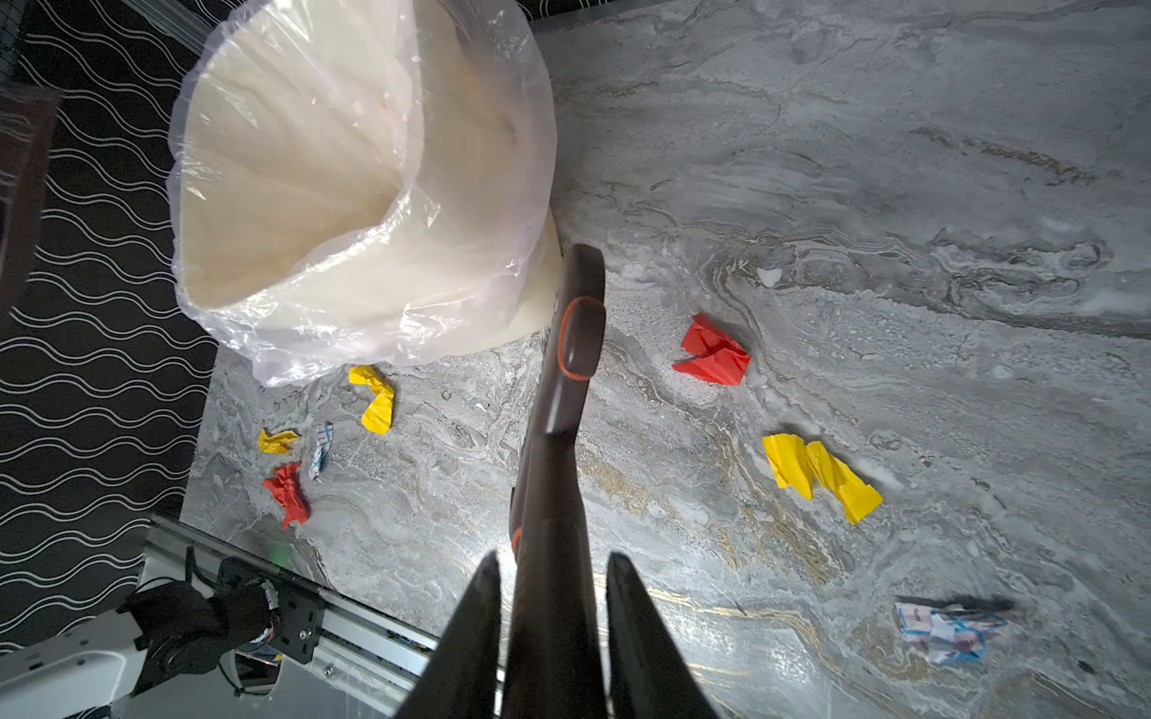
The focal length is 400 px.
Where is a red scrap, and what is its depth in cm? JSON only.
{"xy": [721, 360], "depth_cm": 36.3}
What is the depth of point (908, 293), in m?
0.339
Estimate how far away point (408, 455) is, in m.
0.500
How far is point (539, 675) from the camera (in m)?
0.064
